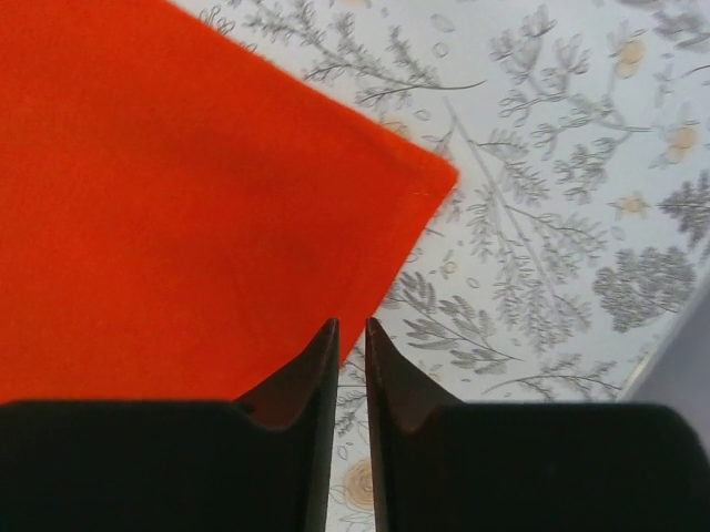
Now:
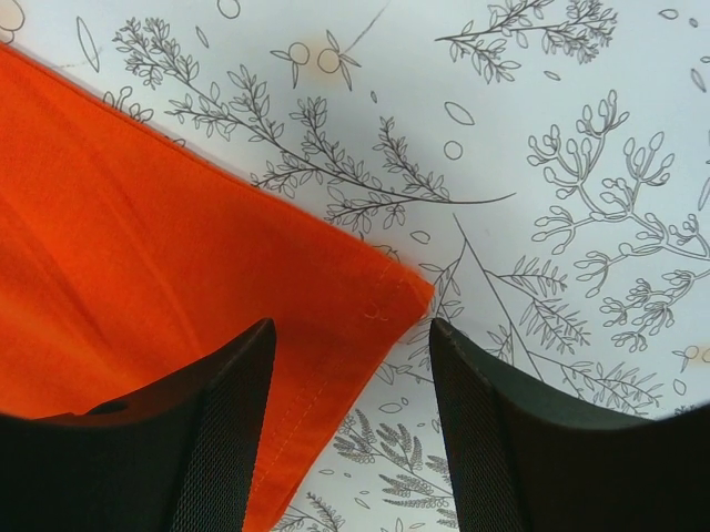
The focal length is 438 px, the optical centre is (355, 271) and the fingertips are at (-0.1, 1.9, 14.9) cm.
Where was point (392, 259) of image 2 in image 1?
[404, 135]
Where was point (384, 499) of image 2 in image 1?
[408, 342]
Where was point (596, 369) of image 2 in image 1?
[556, 220]
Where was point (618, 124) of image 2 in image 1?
[550, 29]
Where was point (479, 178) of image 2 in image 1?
[460, 70]
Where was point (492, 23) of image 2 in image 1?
out of view
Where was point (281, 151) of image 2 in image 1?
[323, 52]
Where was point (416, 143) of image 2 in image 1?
[416, 45]
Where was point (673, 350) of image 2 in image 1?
[608, 202]
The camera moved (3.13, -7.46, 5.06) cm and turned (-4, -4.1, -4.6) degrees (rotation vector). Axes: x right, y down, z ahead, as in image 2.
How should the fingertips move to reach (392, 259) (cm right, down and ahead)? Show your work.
Same point in image 1: (404, 135)
Lens distortion: small
Corrected for the turn = (404, 135) rotated by (4, 4.1, 4.6) degrees = (450, 105)
Disparity in y = 105 − 259 = -154 px
Pixels from centre = 105 − 271 = -166 px
Depth = (focal length × move down − pixels from centre × move ahead) / disparity = (438 × (-7.46) − (-166) × 5.06) / (-154) = (-3267.48 − (-839.96)) / (-154) = -2427.52 / (-154) = 15.8 cm
Right of the camera = (x − centre x) × depth / focal length = (392 − 355) × 15.8 / 438 = 1.3 cm
Down from the camera = (y − centre y) × depth / focal length = (259 − 271) × 15.8 / 438 = -0.4 cm
From the fingertips = (right, down, depth) − fingertips = (1.3, -0.4, 15.8) − (-0.1, 1.9, 14.9) = (1.4, -2.3, 0.9) cm
Between the fingers? no
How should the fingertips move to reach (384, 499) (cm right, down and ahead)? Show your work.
Same point in image 1: (408, 342)
Lens distortion: small
Corrected for the turn = (408, 342) rotated by (4, 4.1, 4.6) degrees = (435, 317)
Disparity in y = 317 − 499 = -182 px
Pixels from centre = 317 − 271 = 46 px
Depth = (focal length × move down − pixels from centre × move ahead) / disparity = (438 × (-7.46) − 46 × 5.06) / (-182) = (-3267.48 − 232.76) / (-182) = -3500.24 / (-182) = 19.2 cm
Right of the camera = (x − centre x) × depth / focal length = (384 − 355) × 19.2 / 438 = 1.3 cm
Down from the camera = (y − centre y) × depth / focal length = (499 − 271) × 19.2 / 438 = 10.0 cm
From the fingertips = (right, down, depth) − fingertips = (1.3, 10.0, 19.2) − (-0.1, 1.9, 14.9) = (1.4, 8.1, 4.3) cm
Between the fingers? no
